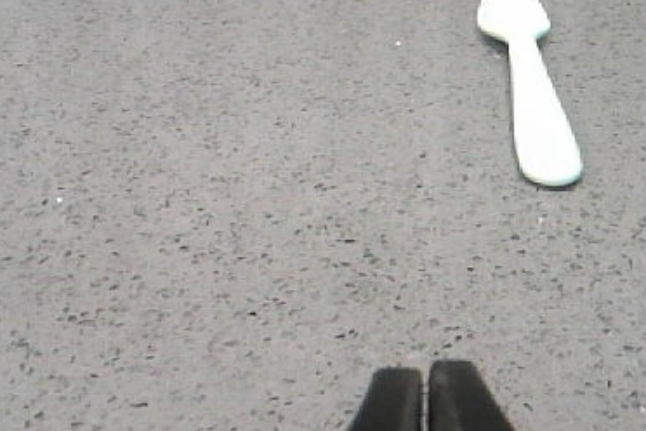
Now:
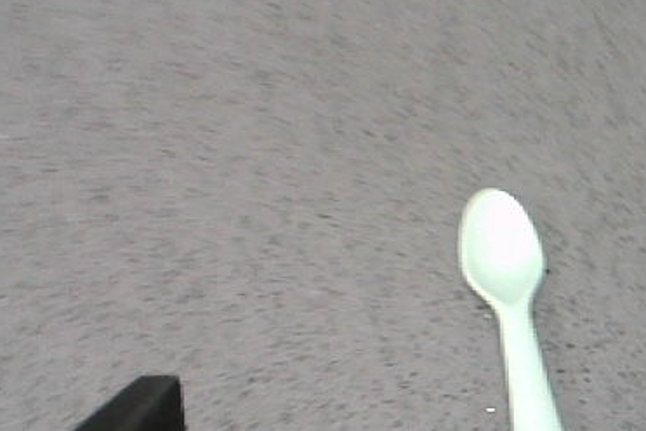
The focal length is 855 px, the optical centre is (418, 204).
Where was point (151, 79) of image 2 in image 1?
out of view
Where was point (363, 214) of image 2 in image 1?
[393, 2]
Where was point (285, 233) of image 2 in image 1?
[322, 2]
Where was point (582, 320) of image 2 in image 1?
[581, 65]
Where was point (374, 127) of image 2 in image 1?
out of view
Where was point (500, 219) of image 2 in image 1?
out of view
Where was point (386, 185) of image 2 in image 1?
out of view
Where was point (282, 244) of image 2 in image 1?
[318, 6]
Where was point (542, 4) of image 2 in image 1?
out of view
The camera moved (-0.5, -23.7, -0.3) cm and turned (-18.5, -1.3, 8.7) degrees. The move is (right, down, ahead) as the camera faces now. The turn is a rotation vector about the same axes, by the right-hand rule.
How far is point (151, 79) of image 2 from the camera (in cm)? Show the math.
Same point in image 1: out of view, so can't triangulate
Depth ~ 44.9 cm
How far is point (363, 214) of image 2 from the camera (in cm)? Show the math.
Same point in image 1: (393, 2)
Lens distortion: small
Without the rotation = (393, 2) rotated by (18.5, 1.3, -8.7) degrees = (353, -319)
Parallax in y = -319 - 214 = -533 px
Pixels from centre = -319 - 204 = -523 px
Depth = (focal length * move down - pixels from centre * move ahead) / parallax = (855 * (-23.7) - (-523) * (-0.3)) / (-533) = (-20263.5 - 156.9) / (-533) = -20420.4 / (-533) = 38.3 cm
